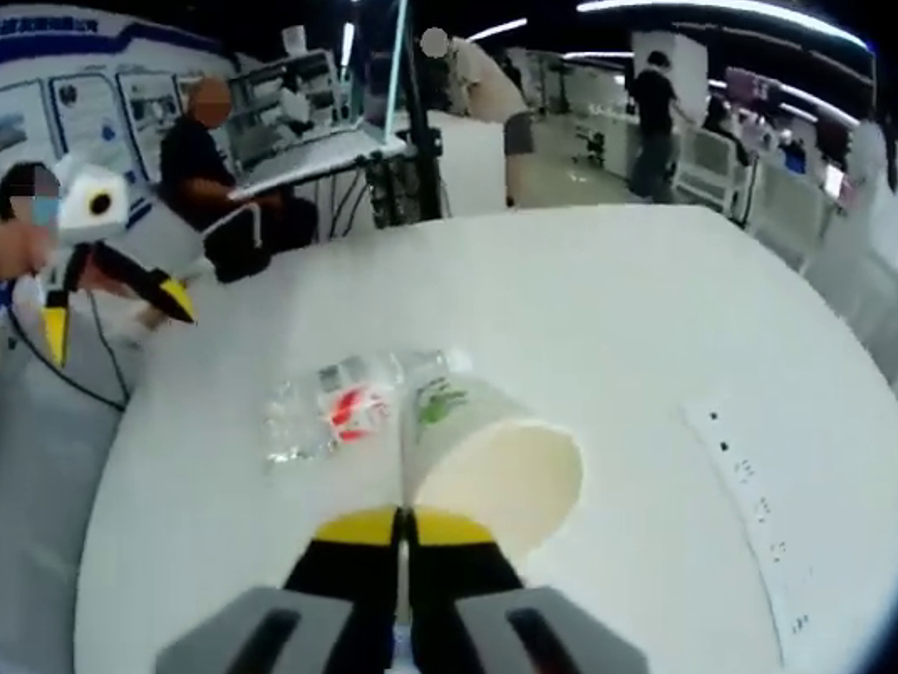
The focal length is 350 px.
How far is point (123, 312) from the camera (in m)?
0.656
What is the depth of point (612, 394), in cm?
26.4
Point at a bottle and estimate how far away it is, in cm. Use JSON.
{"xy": [334, 406], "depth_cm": 23.6}
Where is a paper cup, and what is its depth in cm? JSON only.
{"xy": [481, 460], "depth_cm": 10.4}
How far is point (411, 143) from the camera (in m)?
0.570
